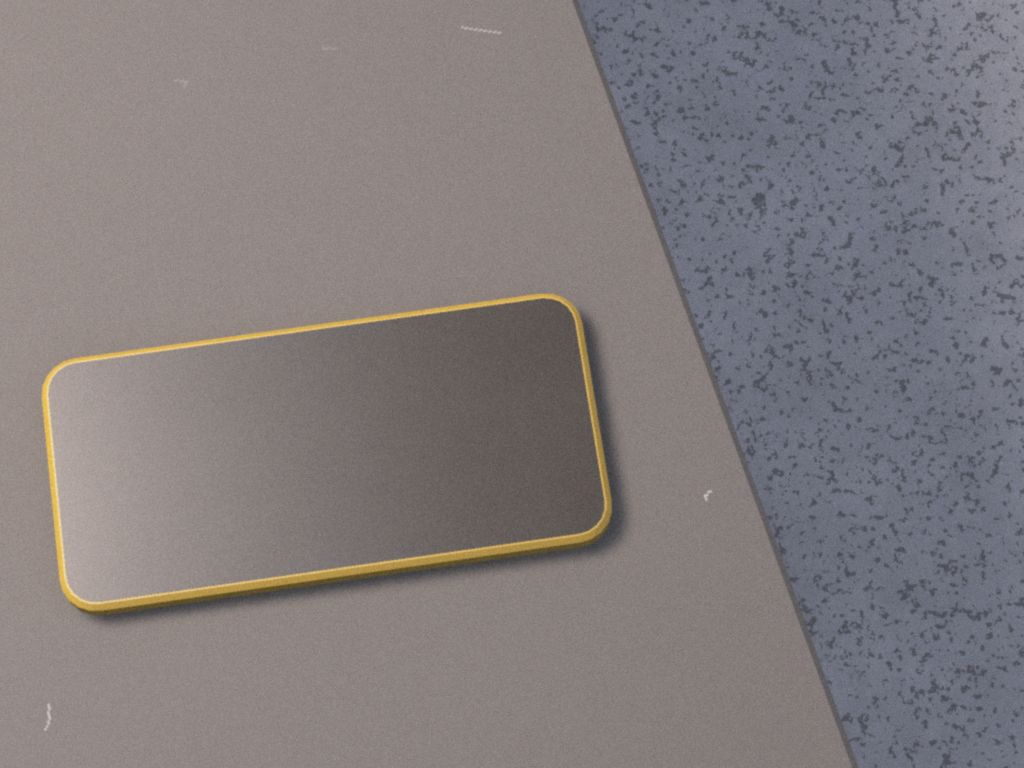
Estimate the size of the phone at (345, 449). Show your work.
Actual span ≈ 15.2 cm
Opposite edges: (51, 492), (596, 414)
Apparent span = sqrt((596 - 51)^2 + (492 - 414)^2) = 551 px
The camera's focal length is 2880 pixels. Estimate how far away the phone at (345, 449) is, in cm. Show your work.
Distance from the camera = focal length * actual span / apparent span = 2880 * 15.2 / 551 = 79.4 cm
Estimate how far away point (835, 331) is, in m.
1.461
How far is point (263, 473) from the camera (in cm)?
79.6
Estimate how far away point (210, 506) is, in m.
0.793
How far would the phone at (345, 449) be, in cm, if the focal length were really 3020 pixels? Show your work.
Distance from the camera = focal length * actual span / apparent span = 3020 * 15.2 / 551 = 83.3 cm
